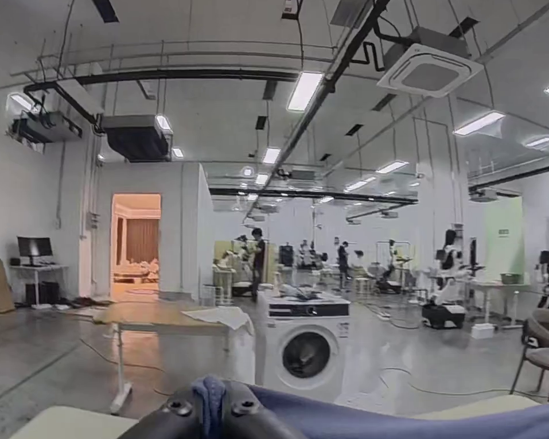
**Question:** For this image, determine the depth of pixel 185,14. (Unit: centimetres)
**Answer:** Around 502.0 cm

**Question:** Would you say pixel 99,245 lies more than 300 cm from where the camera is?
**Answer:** Yes

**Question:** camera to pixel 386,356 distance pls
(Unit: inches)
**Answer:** Around 136.8 in

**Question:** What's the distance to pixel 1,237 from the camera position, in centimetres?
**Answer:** Around 417.3 cm

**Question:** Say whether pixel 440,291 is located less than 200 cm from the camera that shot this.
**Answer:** No

